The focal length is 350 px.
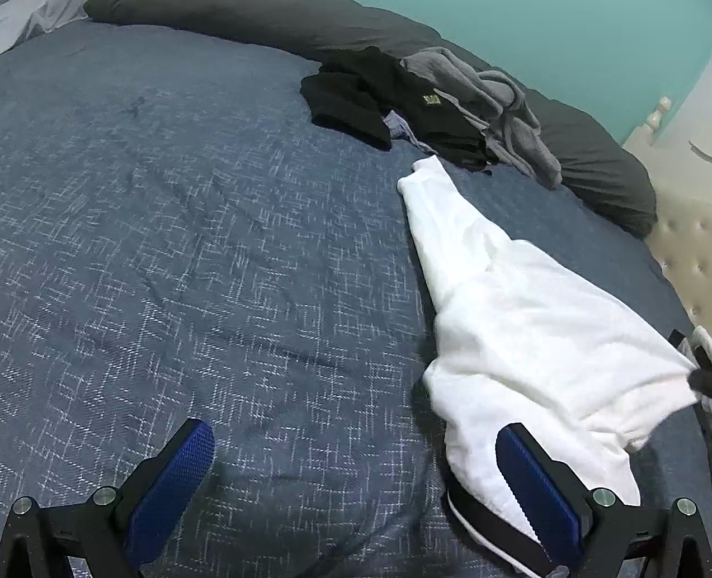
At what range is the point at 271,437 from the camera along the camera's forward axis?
0.161 m

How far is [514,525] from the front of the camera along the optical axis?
0.133m

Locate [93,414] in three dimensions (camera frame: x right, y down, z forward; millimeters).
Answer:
(-127, 57, 122)

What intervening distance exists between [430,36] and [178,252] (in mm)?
855

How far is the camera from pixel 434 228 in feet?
1.037

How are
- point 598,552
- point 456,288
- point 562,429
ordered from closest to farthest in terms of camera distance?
1. point 598,552
2. point 562,429
3. point 456,288

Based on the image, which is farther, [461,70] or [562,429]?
[461,70]

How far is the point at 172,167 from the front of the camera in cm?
24.7

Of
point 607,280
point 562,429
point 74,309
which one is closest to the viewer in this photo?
point 74,309

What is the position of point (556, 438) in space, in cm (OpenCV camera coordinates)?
(12.3, 8.8, 16.9)

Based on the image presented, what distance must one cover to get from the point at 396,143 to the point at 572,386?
406mm

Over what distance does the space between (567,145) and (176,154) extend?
928 millimetres

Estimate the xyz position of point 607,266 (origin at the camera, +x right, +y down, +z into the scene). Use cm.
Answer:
(54.2, -6.2, 60.0)

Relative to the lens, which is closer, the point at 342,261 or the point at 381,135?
the point at 342,261

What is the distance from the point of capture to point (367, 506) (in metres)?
0.156

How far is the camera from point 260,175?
0.286m

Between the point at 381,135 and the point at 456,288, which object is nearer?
the point at 456,288

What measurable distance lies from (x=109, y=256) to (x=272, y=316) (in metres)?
0.112

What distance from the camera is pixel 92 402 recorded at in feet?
0.407

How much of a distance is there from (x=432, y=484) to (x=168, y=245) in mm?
222

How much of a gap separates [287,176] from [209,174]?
7.3cm

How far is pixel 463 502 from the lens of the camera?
0.528 feet

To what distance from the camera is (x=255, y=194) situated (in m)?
0.267
